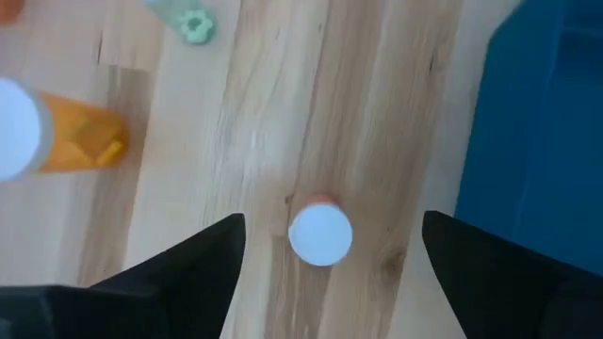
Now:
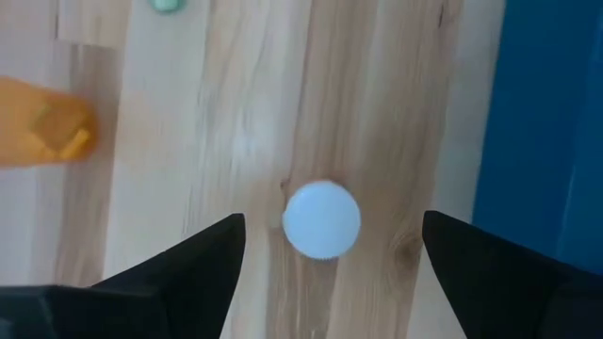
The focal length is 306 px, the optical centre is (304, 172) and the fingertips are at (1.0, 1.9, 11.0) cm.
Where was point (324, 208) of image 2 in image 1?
[322, 221]
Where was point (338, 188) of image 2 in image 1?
[335, 207]
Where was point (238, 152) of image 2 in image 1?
[250, 168]
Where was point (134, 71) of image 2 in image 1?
[164, 92]
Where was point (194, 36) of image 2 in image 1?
[218, 66]
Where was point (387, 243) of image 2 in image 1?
[375, 256]
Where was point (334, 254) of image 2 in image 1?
[329, 263]
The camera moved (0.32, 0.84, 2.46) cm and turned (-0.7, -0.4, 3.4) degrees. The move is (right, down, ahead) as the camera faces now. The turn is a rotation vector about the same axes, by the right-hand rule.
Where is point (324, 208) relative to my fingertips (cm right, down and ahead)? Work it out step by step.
Same point in image 1: (322, 221)
Lens distortion: small
Corrected for the turn = (322, 221) rotated by (0.7, 0.4, -3.4) degrees = (327, 216)
Parallax in y = 216 - 208 = 8 px, too small to triangulate
Depth by eye ≈ 9.8 cm
Right of the camera = (x - centre x) * depth / focal length = (324 - 304) * 9.8 / 306 = 0.6 cm
Down from the camera = (y - centre y) * depth / focal length = (208 - 172) * 9.8 / 306 = 1.2 cm
From the fingertips = (right, down, depth) - fingertips = (0.6, 1.2, 9.8) - (1.0, 1.9, 11.0) = (-0.4, -0.7, -1.2) cm
Would closing now pinch that exact spot? maybe
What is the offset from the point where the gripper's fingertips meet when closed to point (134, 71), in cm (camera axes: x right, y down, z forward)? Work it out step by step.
Same point in image 1: (164, 92)
Lens distortion: small
Corrected for the turn = (164, 92) rotated by (0.7, 0.4, -3.4) degrees = (162, 97)
Parallax in x = 162 - 134 = 28 px
Pixels from centre = 162 - 304 = -142 px
Depth = (focal length * move right - pixels from centre * move ahead) / parallax = (306 * 0.32 - (-142) * 2.46) / 28 = (97.92 - (-349.32)) / 28 = 447.24 / 28 = 16.0 cm
Right of the camera ≈ -9.0 cm
Down from the camera ≈ -5.4 cm
From the fingertips = (right, down, depth) - fingertips = (-9.0, -5.4, 16.0) - (1.0, 1.9, 11.0) = (-10.0, -7.3, 5.0) cm
Would closing now pinch that exact spot? no
